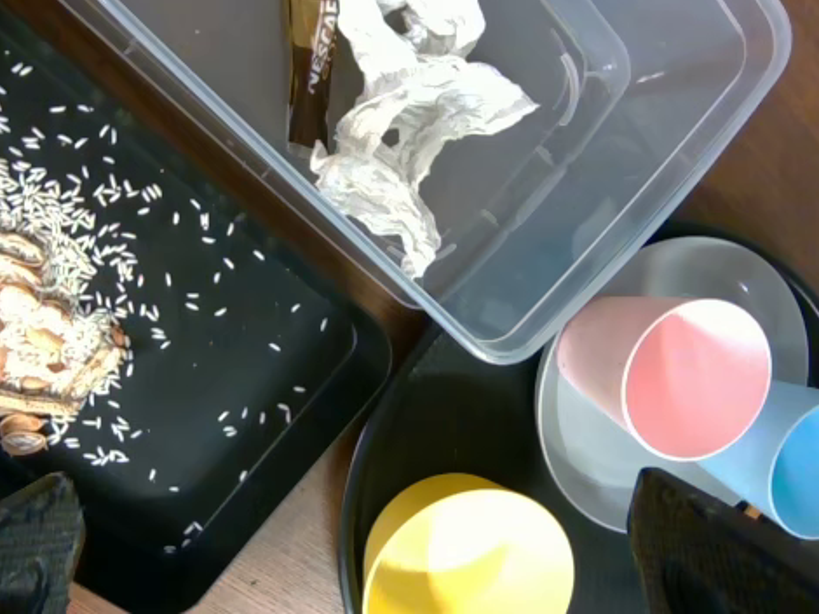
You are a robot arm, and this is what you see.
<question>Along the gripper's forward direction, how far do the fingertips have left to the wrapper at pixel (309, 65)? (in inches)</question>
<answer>7.9</answer>
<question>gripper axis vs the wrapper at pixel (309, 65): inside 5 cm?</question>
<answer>no</answer>
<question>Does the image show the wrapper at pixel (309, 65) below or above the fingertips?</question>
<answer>above</answer>
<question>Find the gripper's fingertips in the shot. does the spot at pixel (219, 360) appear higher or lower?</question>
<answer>higher</answer>
